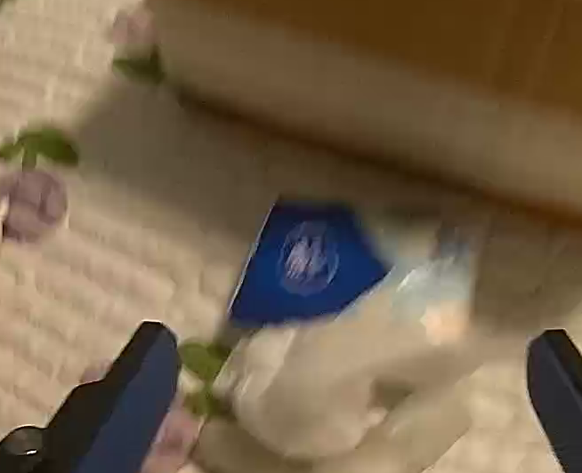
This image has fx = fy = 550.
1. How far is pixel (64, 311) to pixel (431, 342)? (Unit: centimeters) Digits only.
13.3
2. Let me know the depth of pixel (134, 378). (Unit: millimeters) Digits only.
96
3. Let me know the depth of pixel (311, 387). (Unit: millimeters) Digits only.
131
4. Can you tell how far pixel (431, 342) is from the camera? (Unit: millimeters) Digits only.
156
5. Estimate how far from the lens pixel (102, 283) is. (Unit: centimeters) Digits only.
20.2
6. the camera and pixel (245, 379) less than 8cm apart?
No.
